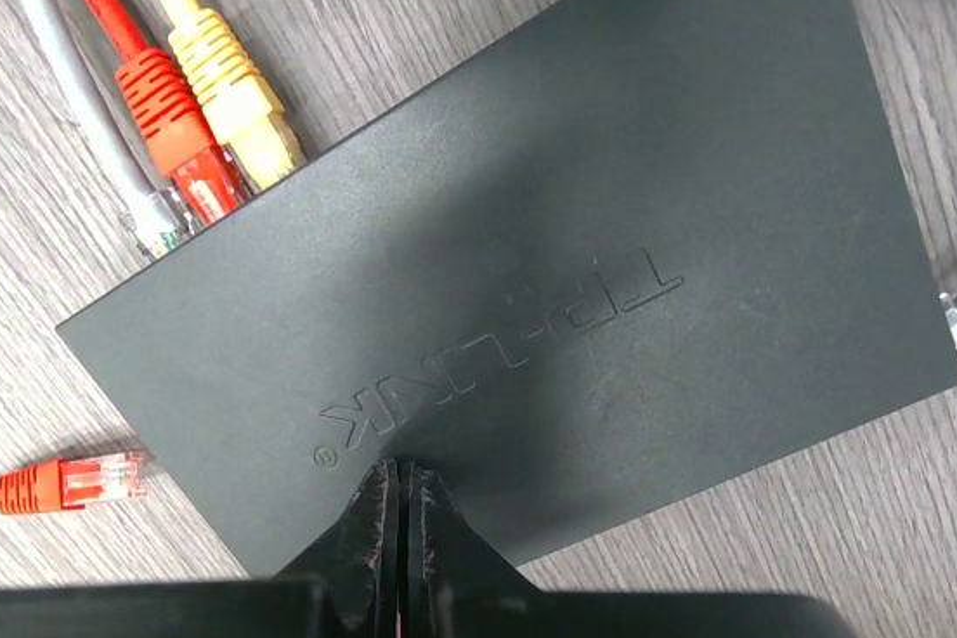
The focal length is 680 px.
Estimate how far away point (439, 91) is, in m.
0.121
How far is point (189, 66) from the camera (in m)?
0.132
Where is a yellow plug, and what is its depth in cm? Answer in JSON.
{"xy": [241, 108], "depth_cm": 13.4}
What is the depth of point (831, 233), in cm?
12.5
